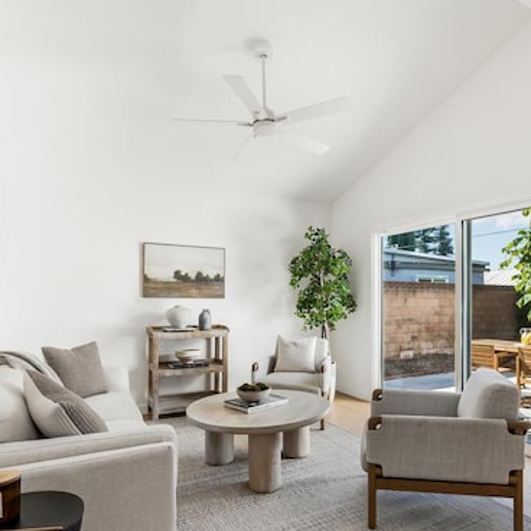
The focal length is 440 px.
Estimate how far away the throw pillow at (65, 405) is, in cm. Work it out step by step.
Opposite edges: (22, 374), (107, 430)
True size ~ 44.6 cm
Size in pixels = sqrt((107 - 22)**2 + (430 - 374)**2) = 102 px
Distance = focal length * true size / size in pixels = 440 * 44.6 / 102 = 192.4 cm
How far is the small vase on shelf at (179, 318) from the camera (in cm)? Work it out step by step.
Opposite edges: (165, 314), (193, 314)
True size ~ 29.2 cm
Size in pixels = 193 - 165 = 28 px
Distance = focal length * true size / size in pixels = 440 * 29.2 / 28 = 458.9 cm
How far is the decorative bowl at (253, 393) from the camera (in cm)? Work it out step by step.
Opposite edges: (236, 393), (269, 392)
True size ~ 22.7 cm
Size in pixels = sqrt((269 - 236)**2 + (393 - 392)**2) = 33 px
Distance = focal length * true size / size in pixels = 440 * 22.7 / 33 = 302.7 cm
